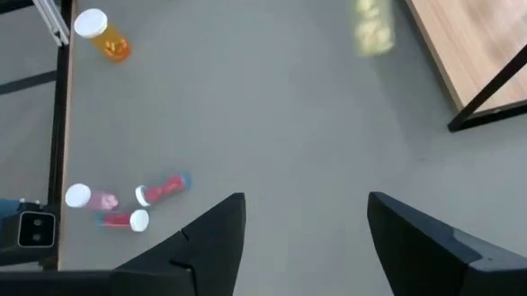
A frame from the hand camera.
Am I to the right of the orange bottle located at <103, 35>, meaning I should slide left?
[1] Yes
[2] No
1
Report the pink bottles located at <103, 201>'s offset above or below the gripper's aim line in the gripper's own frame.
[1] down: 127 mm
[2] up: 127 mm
1
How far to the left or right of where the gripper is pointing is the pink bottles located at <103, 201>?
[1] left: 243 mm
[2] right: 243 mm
1
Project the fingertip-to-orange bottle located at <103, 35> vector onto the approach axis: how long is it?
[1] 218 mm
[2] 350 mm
2
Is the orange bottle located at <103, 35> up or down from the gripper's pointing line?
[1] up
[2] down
1
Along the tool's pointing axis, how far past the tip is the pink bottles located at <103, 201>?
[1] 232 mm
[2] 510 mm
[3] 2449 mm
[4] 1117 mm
1
